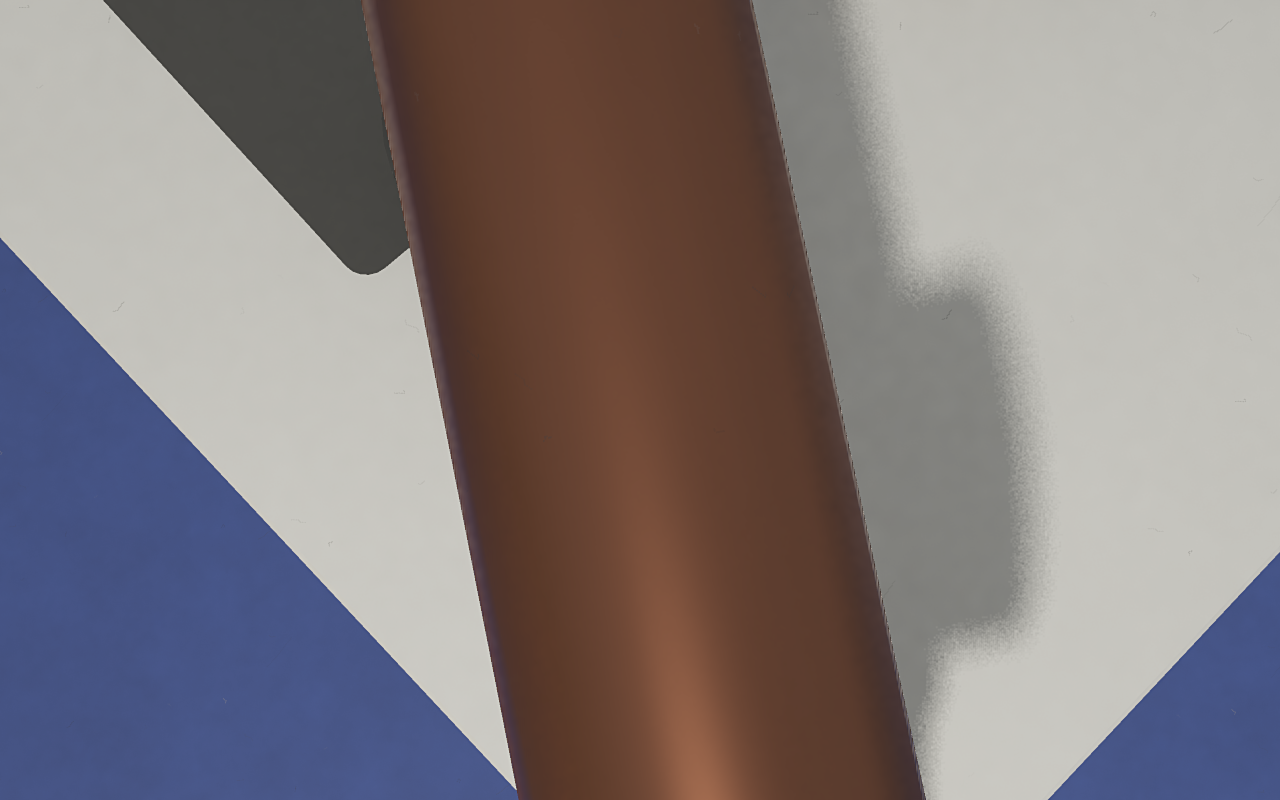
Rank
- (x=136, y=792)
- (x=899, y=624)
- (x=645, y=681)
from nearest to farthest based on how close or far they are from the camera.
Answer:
(x=645, y=681)
(x=899, y=624)
(x=136, y=792)

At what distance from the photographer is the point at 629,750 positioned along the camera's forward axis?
11.52 inches

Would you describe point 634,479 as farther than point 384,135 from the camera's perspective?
No

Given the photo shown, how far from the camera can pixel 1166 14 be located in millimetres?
745

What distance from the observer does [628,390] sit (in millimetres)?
295

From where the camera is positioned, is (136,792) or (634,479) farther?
(136,792)

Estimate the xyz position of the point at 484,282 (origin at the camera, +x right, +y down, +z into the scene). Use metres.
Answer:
(-0.028, -0.022, 0.304)

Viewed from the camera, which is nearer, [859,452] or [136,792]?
[859,452]

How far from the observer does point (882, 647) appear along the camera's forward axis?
0.312 meters

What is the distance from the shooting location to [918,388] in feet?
2.305

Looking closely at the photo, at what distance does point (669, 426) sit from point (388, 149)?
0.430 meters

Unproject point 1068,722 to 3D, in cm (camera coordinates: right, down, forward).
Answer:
(17.2, 13.0, 66.8)

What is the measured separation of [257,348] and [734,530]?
1.489 ft

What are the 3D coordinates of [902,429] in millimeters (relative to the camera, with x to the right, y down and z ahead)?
(110, 12, 698)

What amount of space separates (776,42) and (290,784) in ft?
3.195

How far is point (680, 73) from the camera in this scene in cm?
30.5

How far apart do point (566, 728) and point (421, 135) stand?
0.373ft

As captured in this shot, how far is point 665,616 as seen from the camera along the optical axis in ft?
0.956

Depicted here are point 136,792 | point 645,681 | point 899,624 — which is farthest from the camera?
point 136,792

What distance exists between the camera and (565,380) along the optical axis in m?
0.297

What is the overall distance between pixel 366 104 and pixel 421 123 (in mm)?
436

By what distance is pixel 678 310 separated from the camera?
0.296 m

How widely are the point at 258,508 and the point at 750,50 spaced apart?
1.401 ft
